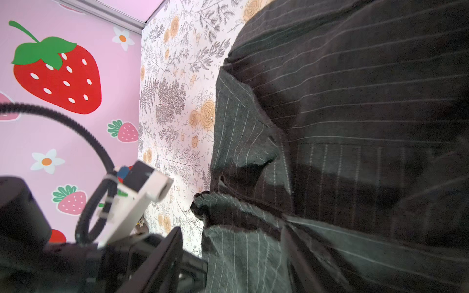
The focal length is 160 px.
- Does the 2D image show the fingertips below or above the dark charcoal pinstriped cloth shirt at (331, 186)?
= below
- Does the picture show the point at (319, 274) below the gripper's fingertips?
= yes
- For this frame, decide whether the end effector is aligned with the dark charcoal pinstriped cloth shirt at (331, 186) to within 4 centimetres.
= no
